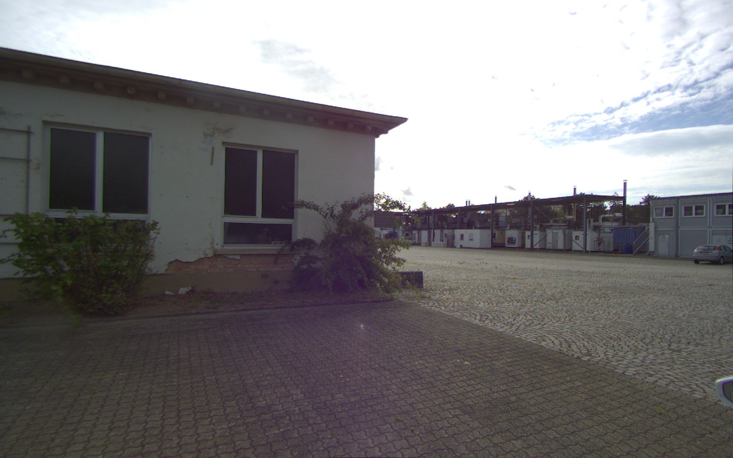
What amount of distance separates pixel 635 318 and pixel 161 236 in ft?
29.7

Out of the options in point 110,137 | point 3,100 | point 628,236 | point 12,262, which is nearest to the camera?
point 12,262

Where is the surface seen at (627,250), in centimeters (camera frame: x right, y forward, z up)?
(2853, 4148, -200)

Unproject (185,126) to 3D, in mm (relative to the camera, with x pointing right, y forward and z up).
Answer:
(-3744, 7662, 2064)

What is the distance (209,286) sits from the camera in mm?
7910

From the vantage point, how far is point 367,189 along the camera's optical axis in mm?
9537

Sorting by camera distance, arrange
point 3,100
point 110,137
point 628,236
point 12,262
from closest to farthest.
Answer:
1. point 12,262
2. point 3,100
3. point 110,137
4. point 628,236

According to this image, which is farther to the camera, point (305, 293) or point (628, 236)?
point (628, 236)

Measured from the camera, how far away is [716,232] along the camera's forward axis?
112 ft

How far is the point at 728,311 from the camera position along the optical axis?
7.73 m

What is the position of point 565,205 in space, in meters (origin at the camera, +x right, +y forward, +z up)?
(29.76, 56.91, 3.88)

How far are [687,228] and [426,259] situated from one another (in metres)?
30.2

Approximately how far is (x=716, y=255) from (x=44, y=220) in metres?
39.4

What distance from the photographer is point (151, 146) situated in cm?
739

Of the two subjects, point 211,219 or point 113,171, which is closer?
point 211,219

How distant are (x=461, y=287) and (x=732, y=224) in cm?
3771

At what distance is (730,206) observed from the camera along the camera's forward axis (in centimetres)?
3788

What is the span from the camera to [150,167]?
24.2 ft

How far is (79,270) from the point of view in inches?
230

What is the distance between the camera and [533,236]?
55004 mm

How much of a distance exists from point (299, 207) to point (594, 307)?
6630 mm

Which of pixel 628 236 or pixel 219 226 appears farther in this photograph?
pixel 628 236

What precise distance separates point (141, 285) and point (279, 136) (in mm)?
4081
